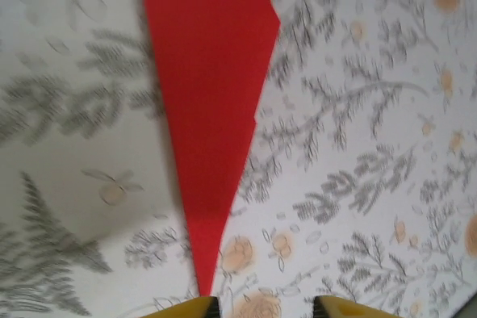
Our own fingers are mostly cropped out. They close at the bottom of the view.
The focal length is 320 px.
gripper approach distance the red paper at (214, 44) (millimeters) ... 89
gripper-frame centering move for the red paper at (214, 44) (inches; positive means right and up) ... [-0.9, 2.8]
